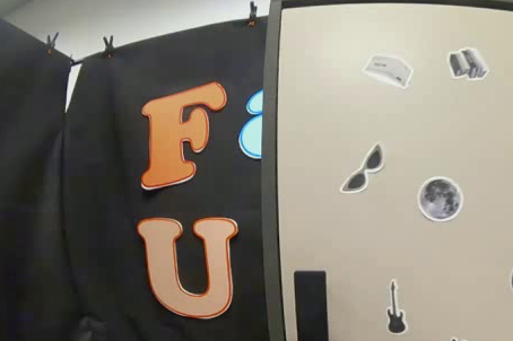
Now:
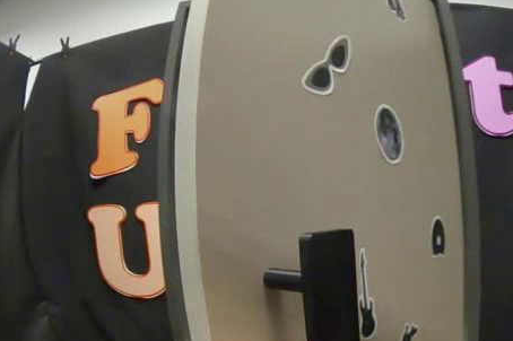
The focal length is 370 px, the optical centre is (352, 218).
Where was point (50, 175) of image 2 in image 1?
[95, 184]
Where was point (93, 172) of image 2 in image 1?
[144, 182]
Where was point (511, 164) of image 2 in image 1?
out of view
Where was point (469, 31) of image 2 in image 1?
out of view
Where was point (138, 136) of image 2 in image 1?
[196, 144]
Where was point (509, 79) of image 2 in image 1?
out of view
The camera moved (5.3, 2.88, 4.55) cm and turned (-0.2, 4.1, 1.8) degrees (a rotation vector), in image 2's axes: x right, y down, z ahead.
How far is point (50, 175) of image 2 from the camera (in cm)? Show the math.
Same point in image 1: (95, 184)
Lens distortion: too large to triangulate
Estimated depth ≈ 77.5 cm
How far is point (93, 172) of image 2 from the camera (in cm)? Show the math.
Same point in image 1: (144, 182)
Lens distortion: too large to triangulate
Estimated depth ≈ 80.0 cm
